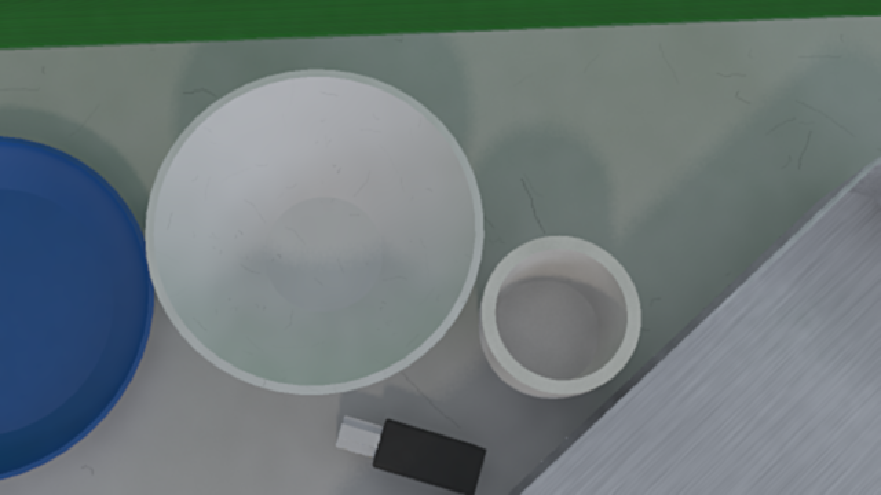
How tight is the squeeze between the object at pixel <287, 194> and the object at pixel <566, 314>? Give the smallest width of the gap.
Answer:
About 0.5 cm.
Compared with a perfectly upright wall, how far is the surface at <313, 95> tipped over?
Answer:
About 34 degrees.
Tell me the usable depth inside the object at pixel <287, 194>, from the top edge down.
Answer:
About 4.1 cm.
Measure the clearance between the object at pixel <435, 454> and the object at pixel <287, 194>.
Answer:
About 2.6 cm.
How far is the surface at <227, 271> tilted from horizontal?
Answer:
About 49 degrees.
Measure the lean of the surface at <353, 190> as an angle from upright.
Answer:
About 42 degrees.
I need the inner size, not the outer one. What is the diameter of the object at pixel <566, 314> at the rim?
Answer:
About 4.6 cm.
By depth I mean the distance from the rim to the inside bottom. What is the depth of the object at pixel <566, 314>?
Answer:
About 3.9 cm.
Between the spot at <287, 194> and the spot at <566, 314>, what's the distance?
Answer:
About 11.8 cm.
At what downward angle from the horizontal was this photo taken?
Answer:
About 76 degrees.
